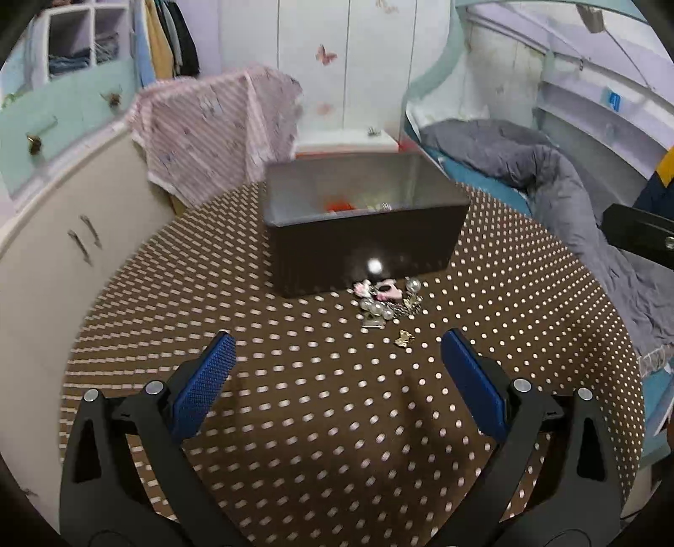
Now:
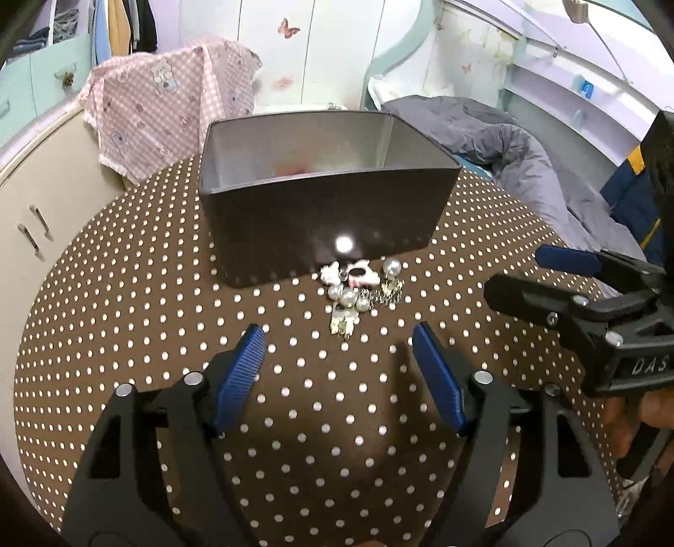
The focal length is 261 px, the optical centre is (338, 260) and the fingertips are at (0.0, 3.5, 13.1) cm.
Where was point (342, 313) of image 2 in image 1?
[371, 321]
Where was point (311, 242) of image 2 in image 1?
[348, 264]
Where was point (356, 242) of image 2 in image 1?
[385, 265]
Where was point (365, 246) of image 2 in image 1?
[392, 268]
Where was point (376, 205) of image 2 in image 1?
[399, 236]
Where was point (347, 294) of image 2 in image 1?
[376, 306]
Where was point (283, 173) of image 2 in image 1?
[328, 207]
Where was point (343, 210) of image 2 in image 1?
[376, 240]
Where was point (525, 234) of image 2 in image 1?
[542, 256]
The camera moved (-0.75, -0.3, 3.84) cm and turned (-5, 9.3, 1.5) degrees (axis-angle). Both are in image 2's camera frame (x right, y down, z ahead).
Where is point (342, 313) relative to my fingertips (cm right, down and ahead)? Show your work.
Same point in image 1: (371, 321)
Lens distortion: small
With the camera's turn undone = (371, 321) rotated by (5, -9.3, -1.5) degrees = (329, 297)
Parallax in y = 297 - 313 = -16 px
Pixels from centre = 297 - 260 = 37 px
Depth = (focal length * move down - pixels from centre * move ahead) / parallax = (261 * (-0.3) - 37 * 3.84) / (-16) = (-78.3 - 142.08) / (-16) = -220.38 / (-16) = 13.8 cm
Right of the camera = (x - centre x) * depth / focal length = (342 - 338) * 13.8 / 261 = 0.2 cm
Down from the camera = (y - centre y) * depth / focal length = (313 - 260) * 13.8 / 261 = 2.8 cm
From the fingertips = (right, down, depth) - fingertips = (0.2, 2.8, 13.8) - (0.0, 3.5, 13.1) = (0.2, -0.7, 0.7) cm
Would closing now pinch that exact spot? maybe
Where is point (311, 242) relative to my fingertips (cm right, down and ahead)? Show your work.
Same point in image 1: (348, 264)
Lens distortion: small
With the camera's turn undone = (348, 264) rotated by (5, -9.3, -1.5) degrees = (305, 241)
Parallax in x = 305 - 311 = -6 px, too small to triangulate
Depth: about 13.4 cm
Right of the camera = (x - centre x) * depth / focal length = (311 - 338) * 13.4 / 261 = -1.4 cm
Down from the camera = (y - centre y) * depth / focal length = (242 - 260) * 13.4 / 261 = -0.9 cm
From the fingertips = (right, down, depth) - fingertips = (-1.4, -0.9, 13.4) - (0.0, 3.5, 13.1) = (-1.4, -4.4, 0.3) cm
Would closing now pinch that exact spot? no
